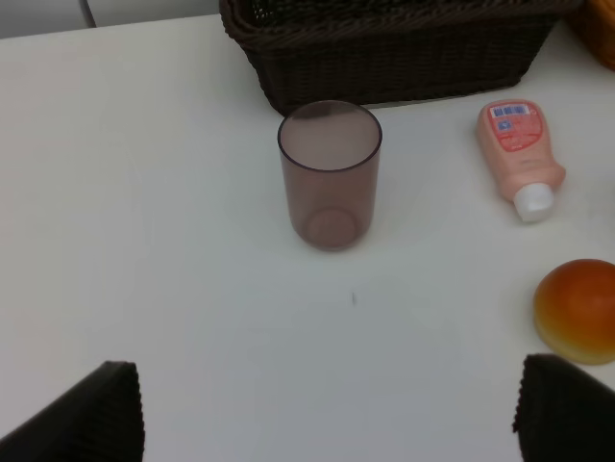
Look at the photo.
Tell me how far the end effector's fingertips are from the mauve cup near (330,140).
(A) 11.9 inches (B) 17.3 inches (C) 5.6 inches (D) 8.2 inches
(A)
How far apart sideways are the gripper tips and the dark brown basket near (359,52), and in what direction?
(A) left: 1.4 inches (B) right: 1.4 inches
(B)
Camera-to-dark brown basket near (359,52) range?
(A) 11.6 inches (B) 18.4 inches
(B)
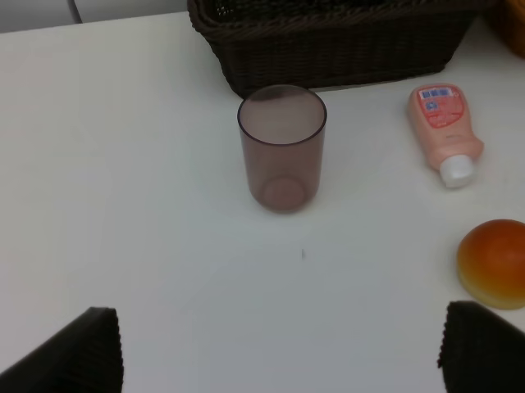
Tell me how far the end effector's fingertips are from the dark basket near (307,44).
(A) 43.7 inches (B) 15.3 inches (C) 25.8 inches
(B)
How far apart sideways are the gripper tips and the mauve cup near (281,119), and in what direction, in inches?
right: 0.4 inches
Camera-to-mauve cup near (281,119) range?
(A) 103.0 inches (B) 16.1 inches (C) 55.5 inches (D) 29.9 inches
(B)
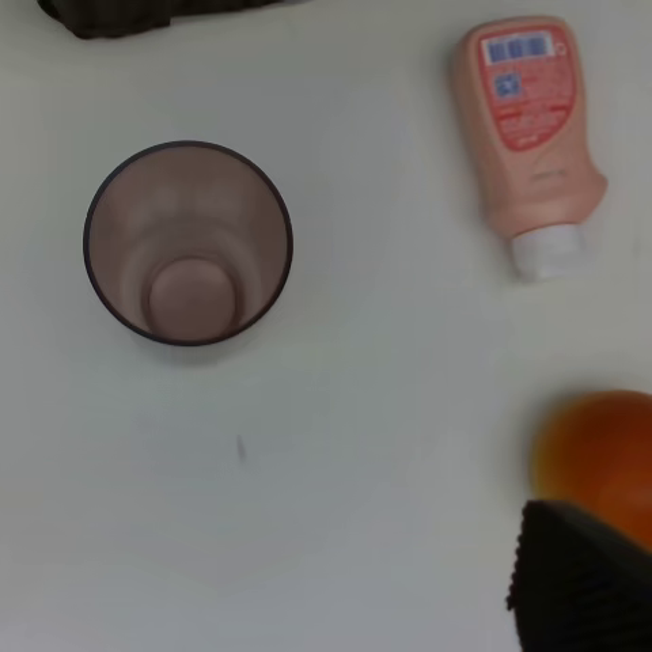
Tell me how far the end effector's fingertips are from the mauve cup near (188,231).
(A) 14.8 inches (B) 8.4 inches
(B)
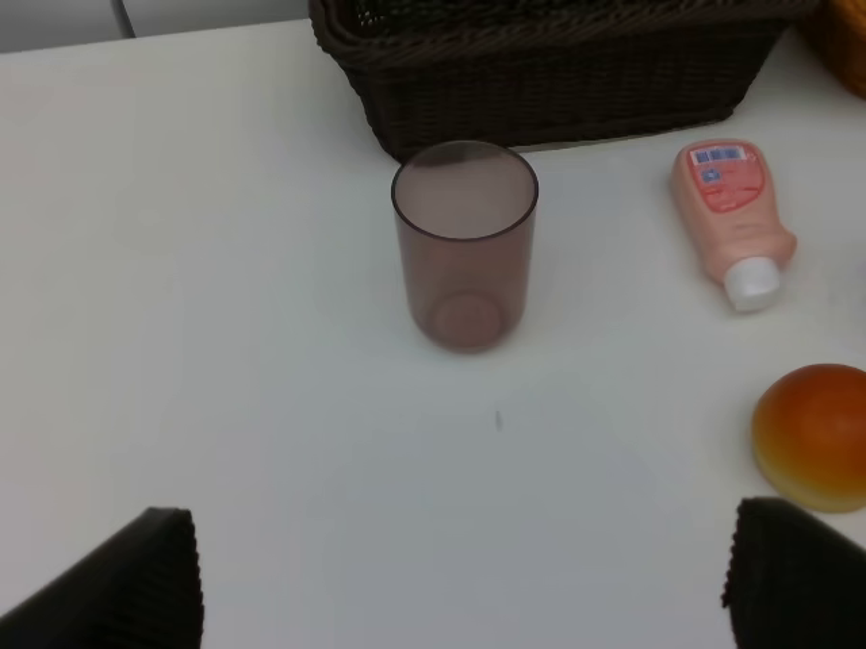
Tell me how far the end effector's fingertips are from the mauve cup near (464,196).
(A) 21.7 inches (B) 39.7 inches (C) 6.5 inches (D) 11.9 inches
(D)
